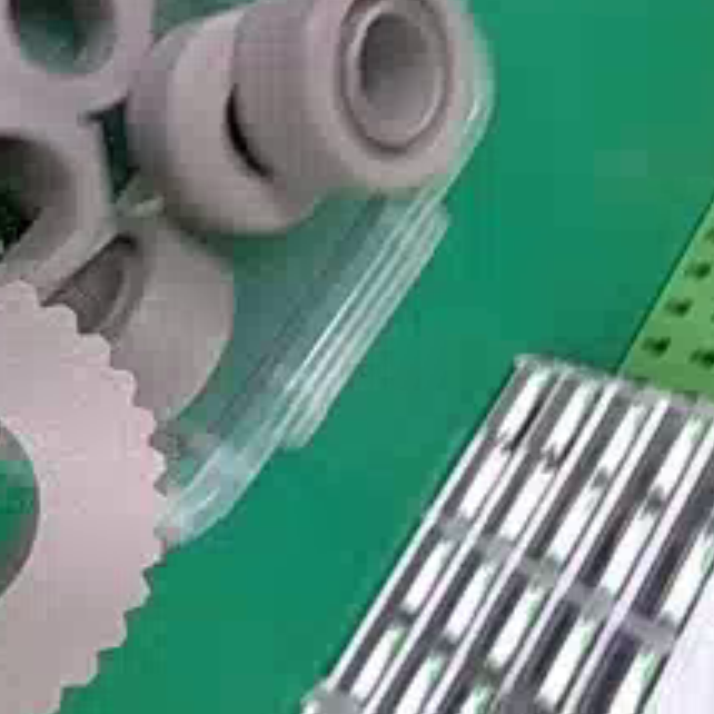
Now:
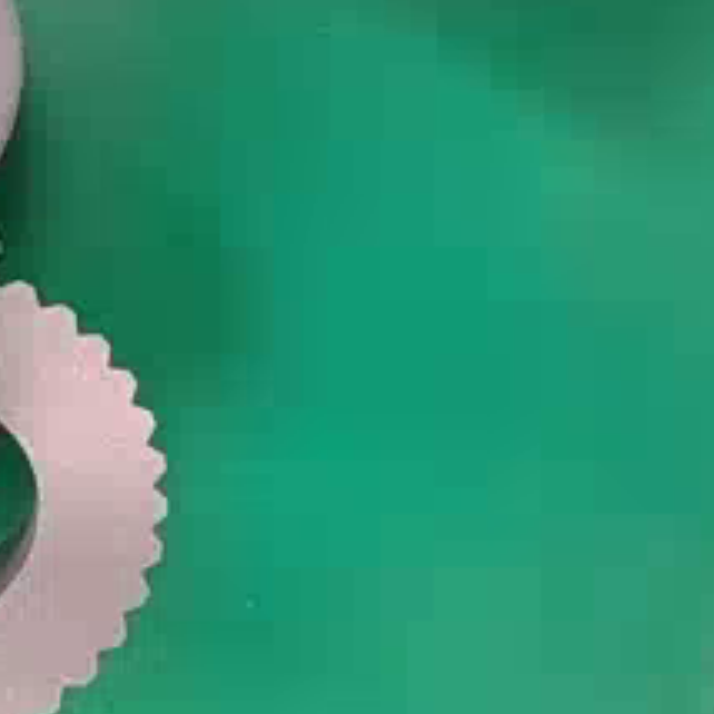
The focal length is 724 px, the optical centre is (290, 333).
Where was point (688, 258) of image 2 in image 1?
[141, 634]
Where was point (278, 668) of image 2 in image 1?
out of view
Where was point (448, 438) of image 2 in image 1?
out of view
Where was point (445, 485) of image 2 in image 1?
out of view
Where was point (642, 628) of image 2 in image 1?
out of view
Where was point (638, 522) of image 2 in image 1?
out of view
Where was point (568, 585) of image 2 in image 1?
out of view
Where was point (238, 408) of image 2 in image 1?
out of view
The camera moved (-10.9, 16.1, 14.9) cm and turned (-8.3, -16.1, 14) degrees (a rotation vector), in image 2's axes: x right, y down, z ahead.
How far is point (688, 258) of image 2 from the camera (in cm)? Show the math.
Same point in image 1: (141, 634)
Lens distortion: small
Corrected for the turn = (141, 634) rotated by (8.3, 16.1, -14) degrees = (408, 518)
Disparity in x = 408 - 688 = -280 px
Pixels from centre = 408 - 290 = 118 px
Depth = (focal length * move right - pixels from centre * move ahead) / disparity = (724 * (-10.9) - 118 * 14.9) / (-280) = (-7891.6 - 1758.2) / (-280) = -9649.8 / (-280) = 34.5 cm
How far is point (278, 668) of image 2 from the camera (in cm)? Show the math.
Same point in image 1: out of view, so can't triangulate
Estimated depth: about 28.4 cm
